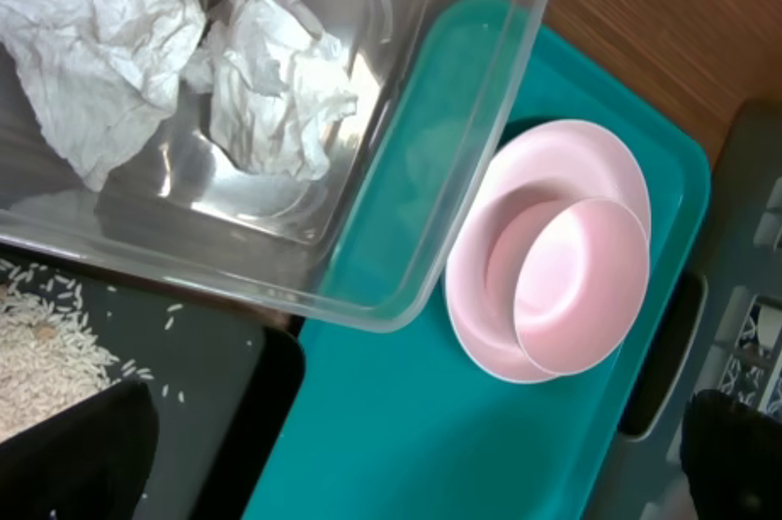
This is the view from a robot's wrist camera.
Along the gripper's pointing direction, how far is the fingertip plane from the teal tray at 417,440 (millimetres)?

200 mm

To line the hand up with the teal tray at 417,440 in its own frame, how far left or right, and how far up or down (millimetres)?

left: 3 mm; down: 232 mm

